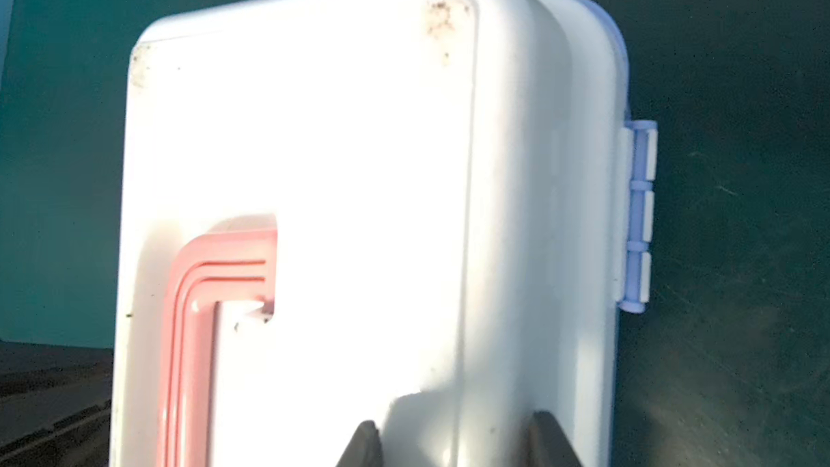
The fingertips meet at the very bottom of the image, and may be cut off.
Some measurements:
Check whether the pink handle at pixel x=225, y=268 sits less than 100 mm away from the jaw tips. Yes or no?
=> Yes
